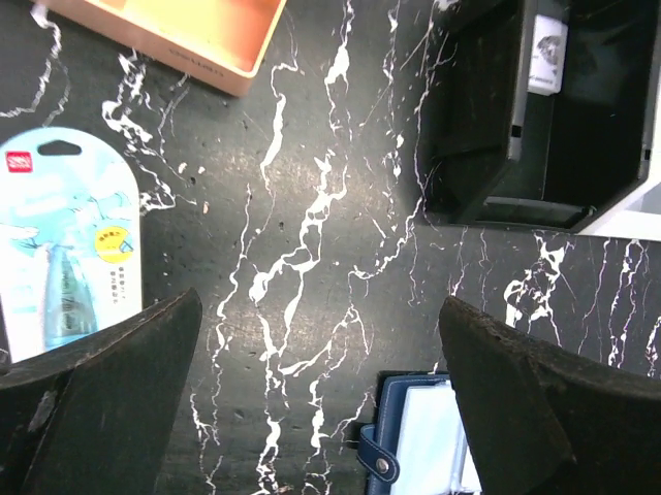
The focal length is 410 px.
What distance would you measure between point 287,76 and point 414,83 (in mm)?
96

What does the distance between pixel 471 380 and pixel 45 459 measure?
4.02 inches

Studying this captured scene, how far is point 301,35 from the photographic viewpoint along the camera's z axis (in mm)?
270

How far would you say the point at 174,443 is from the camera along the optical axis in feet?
0.882

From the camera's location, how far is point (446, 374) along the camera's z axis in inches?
12.84

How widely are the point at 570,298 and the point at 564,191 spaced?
10.6 cm

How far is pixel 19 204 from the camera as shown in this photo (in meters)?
0.228

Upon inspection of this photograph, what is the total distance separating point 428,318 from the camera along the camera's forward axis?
12.61 inches

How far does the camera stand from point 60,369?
0.077 m

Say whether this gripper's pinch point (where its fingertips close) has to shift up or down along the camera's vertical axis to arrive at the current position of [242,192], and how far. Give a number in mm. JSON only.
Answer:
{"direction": "up", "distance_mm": 57}

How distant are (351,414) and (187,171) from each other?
0.212 metres

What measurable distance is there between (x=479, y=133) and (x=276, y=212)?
0.471 feet

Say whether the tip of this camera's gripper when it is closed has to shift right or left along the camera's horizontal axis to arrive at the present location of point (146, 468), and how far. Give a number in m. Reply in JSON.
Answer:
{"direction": "left", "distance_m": 0.045}

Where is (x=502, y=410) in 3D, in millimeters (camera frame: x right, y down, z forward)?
(43, 38, 96)

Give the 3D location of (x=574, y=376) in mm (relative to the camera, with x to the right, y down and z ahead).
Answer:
(47, 23, 74)

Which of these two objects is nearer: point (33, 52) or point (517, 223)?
point (33, 52)

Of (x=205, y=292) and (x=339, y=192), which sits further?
(x=339, y=192)

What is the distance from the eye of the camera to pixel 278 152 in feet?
0.894

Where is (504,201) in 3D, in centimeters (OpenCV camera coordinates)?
(12.5, -3.4, 27.8)

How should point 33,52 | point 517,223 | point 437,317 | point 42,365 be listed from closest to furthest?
point 42,365, point 33,52, point 517,223, point 437,317

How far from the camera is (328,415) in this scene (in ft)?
0.990

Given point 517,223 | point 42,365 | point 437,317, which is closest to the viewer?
point 42,365

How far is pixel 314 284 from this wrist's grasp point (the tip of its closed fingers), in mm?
140

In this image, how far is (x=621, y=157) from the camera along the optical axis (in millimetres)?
284

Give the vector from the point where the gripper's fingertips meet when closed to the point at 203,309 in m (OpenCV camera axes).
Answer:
(-0.077, 0.020, 0.118)

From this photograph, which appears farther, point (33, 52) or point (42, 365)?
point (33, 52)

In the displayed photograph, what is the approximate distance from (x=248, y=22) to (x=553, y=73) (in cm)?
24.4
